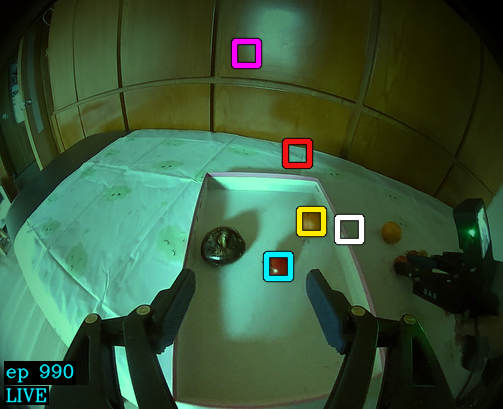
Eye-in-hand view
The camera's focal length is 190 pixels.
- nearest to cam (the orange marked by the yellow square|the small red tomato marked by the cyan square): the small red tomato
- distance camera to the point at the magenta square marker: 34.1 cm
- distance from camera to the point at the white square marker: 27.4 cm
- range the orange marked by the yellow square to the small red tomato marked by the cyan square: 7.5 cm
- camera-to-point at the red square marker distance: 43.7 cm
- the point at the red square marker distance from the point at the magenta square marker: 29.1 cm
